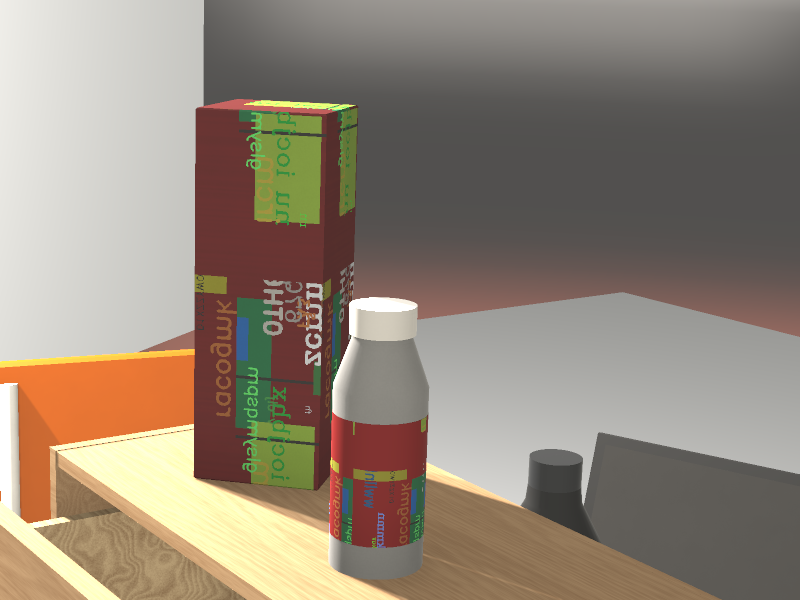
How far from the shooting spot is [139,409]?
7.407ft

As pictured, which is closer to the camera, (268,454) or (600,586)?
(600,586)

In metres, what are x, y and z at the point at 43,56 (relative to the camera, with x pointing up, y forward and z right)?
(0.813, 4.926, -1.191)

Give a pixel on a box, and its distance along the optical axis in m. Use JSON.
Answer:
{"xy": [271, 286], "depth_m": 0.749}

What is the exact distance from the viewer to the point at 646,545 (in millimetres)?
1188

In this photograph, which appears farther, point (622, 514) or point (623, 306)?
point (623, 306)

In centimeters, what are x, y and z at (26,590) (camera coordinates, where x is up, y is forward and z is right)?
(-14.0, 71.3, -18.1)

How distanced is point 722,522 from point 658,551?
58 millimetres

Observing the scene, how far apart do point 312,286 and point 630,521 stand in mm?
543

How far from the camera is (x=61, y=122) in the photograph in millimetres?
5061

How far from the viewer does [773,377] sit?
18.487 ft

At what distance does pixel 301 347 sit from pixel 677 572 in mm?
535

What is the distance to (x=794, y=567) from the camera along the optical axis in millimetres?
1124

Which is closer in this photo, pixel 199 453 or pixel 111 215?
pixel 199 453

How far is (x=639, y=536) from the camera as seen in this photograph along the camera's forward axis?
46.94 inches

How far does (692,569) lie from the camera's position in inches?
45.88

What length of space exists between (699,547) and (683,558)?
16 millimetres

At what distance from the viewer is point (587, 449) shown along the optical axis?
466.5 centimetres
